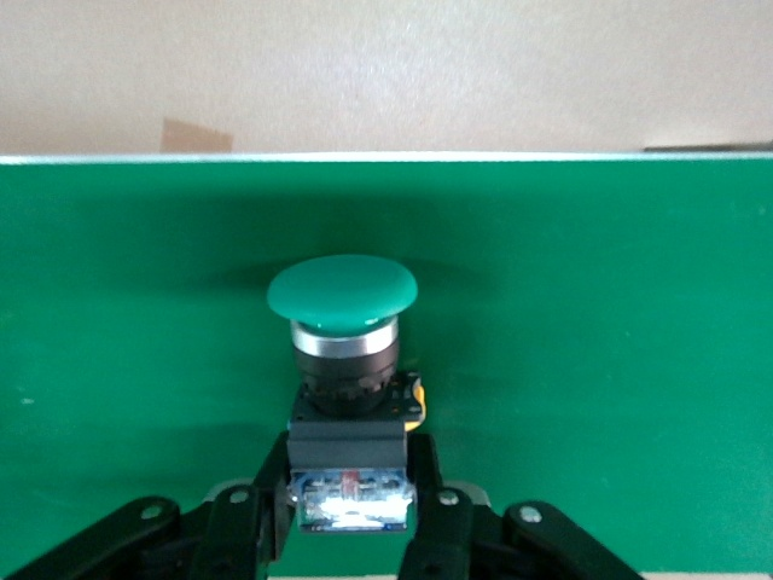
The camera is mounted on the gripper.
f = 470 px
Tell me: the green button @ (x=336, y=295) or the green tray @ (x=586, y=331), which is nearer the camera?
The green button
